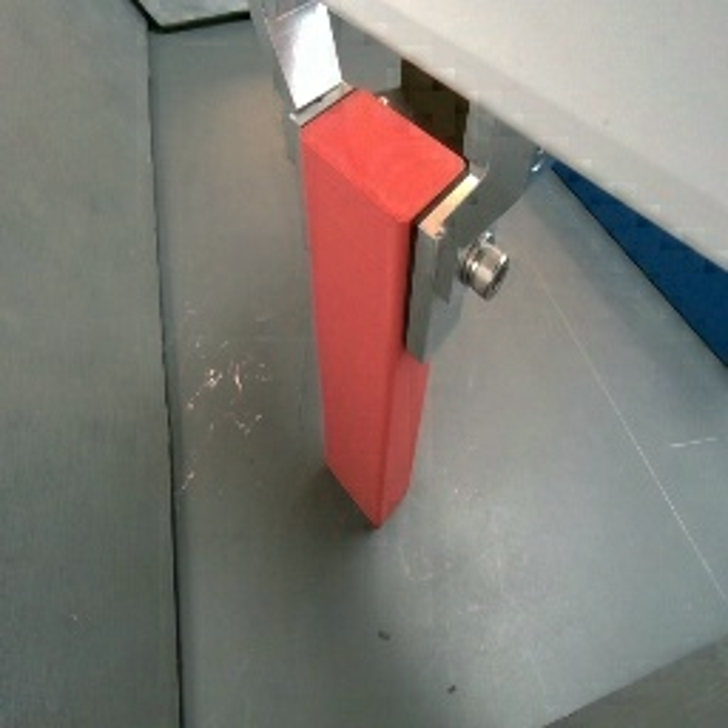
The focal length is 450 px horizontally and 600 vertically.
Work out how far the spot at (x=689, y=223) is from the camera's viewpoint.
~2.4 inches.
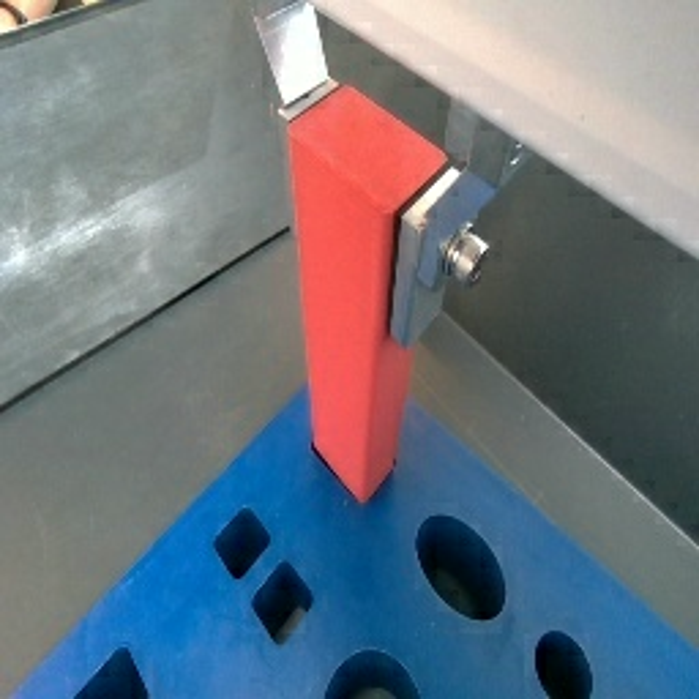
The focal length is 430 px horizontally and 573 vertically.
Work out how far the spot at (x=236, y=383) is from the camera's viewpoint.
~13.4 inches.
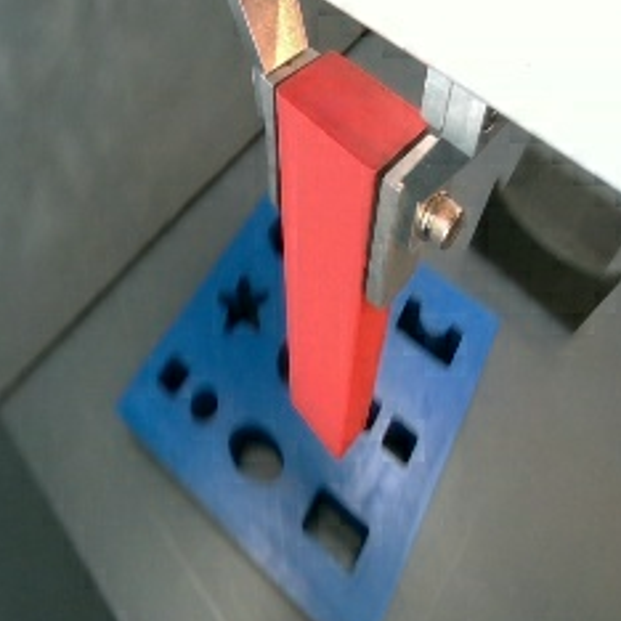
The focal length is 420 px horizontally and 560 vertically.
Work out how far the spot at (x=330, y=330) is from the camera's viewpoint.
~6.7 inches.
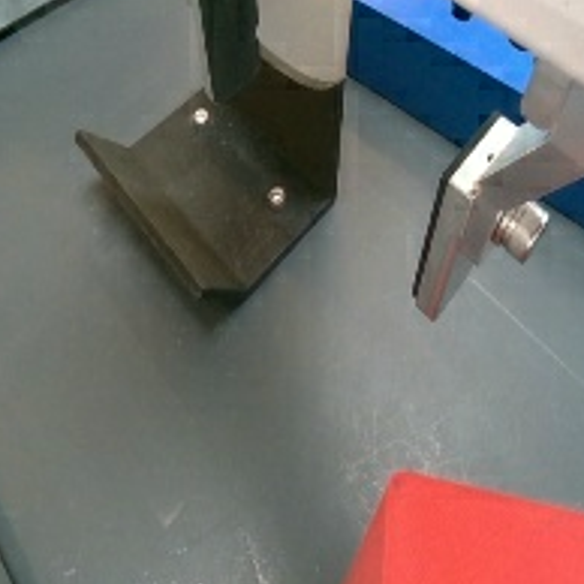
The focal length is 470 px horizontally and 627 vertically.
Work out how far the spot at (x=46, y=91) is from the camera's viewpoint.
~13.6 inches.
